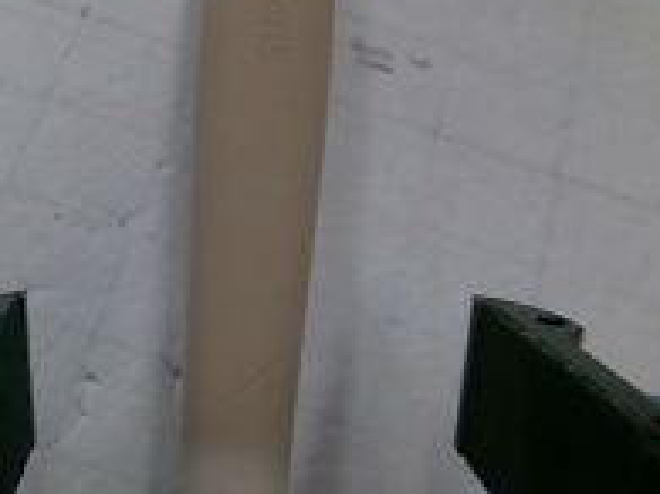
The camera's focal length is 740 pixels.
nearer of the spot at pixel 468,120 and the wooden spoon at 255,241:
the wooden spoon at 255,241
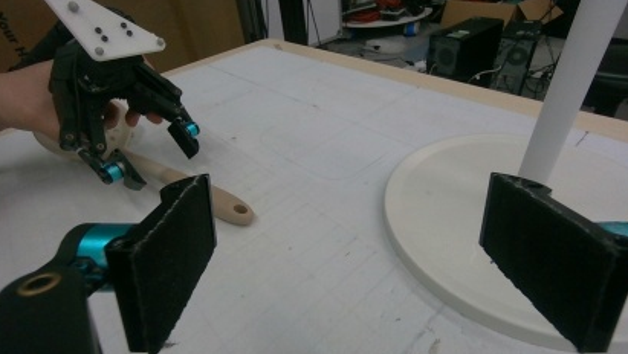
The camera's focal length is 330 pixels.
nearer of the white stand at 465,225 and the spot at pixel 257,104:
the white stand at 465,225
